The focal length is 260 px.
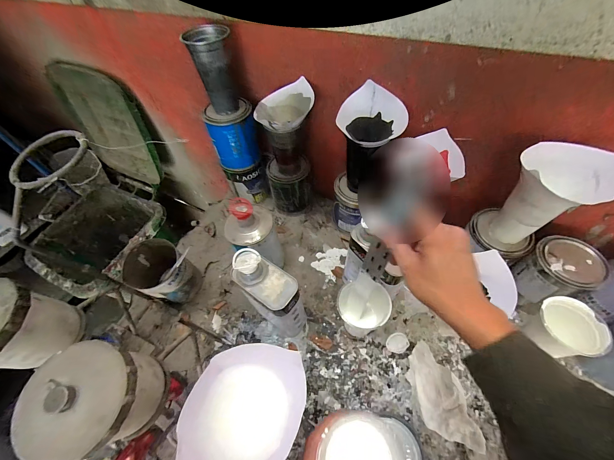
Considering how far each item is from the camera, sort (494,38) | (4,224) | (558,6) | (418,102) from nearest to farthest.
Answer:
(558,6) < (494,38) < (418,102) < (4,224)

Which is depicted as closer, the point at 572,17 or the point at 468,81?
the point at 572,17

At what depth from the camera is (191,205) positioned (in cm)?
125.6

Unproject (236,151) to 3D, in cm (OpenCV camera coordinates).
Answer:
(-16.1, -17.8, 59.7)

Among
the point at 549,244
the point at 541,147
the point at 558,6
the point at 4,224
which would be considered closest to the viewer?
the point at 558,6

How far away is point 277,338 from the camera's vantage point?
0.542m

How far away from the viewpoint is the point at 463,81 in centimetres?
39.8

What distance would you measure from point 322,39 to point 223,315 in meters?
0.568

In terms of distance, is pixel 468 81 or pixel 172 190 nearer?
pixel 468 81

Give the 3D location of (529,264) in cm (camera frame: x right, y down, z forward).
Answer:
(41.1, 6.3, 48.6)

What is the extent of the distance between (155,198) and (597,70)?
1.210m

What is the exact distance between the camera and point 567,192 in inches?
14.15

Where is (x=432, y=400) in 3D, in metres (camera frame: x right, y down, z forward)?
(0.210, 0.286, 0.439)

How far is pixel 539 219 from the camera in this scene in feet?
1.349

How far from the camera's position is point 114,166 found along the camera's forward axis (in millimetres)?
1000

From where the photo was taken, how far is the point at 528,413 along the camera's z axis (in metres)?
0.205

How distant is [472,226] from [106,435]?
1.975 ft

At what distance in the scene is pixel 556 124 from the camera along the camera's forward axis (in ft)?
1.278

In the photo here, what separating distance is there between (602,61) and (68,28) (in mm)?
1001

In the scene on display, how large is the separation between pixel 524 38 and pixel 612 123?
176 mm

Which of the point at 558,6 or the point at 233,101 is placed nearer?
the point at 558,6

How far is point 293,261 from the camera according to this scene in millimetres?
639

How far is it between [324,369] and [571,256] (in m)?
0.495
